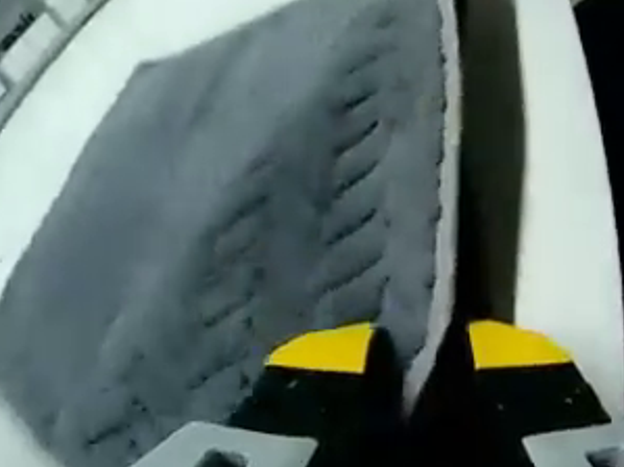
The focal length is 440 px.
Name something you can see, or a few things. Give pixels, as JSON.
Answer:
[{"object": "grey ribbed terry towel", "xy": [236, 213]}, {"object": "white tabletop", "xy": [7, 234]}]

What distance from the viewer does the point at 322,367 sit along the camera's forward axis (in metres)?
0.096

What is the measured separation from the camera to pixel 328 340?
108 mm

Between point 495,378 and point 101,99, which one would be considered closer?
point 495,378

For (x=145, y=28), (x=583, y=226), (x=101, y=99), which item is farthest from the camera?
(x=145, y=28)

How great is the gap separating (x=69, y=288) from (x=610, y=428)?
0.288 meters

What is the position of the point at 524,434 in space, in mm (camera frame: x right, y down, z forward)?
(35, 38, 67)

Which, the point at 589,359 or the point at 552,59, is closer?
the point at 589,359

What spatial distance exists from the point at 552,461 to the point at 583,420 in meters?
0.012

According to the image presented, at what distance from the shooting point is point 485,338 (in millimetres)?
101

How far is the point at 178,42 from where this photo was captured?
0.439 m

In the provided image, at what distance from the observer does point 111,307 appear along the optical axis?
0.736 feet

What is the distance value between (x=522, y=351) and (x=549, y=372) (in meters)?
0.010

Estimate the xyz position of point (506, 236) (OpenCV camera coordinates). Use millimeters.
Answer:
(64, 3, 139)

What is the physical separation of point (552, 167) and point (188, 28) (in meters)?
0.438

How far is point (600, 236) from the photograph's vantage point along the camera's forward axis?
0.119 m

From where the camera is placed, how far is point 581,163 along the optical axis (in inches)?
5.27

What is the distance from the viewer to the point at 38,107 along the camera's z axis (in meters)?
0.762
